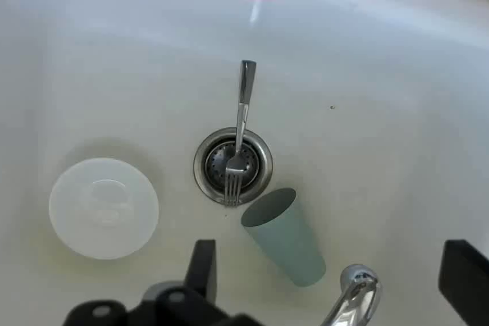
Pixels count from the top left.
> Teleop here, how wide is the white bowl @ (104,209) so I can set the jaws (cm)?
around 14.2 cm
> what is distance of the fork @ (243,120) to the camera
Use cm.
around 57.6 cm
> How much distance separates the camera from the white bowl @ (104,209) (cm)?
around 56.4 cm
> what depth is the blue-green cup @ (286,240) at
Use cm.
around 57.2 cm
